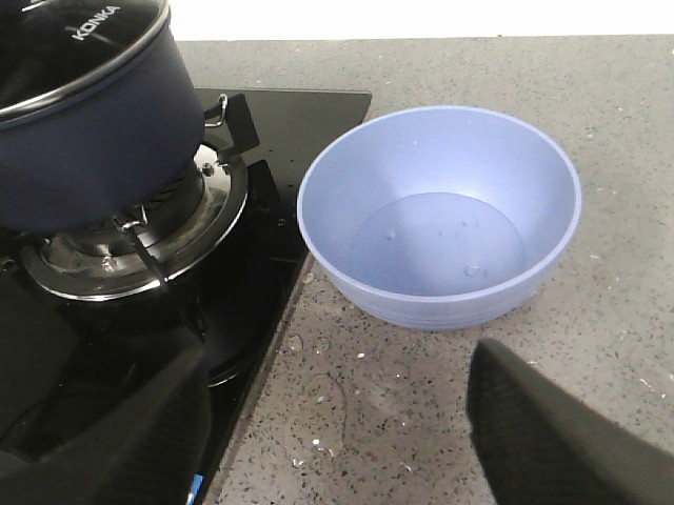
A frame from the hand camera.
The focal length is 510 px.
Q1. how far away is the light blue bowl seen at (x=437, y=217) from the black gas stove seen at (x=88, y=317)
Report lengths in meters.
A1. around 0.240 m

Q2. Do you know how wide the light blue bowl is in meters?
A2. around 0.138 m

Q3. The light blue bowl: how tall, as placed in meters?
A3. around 0.074 m

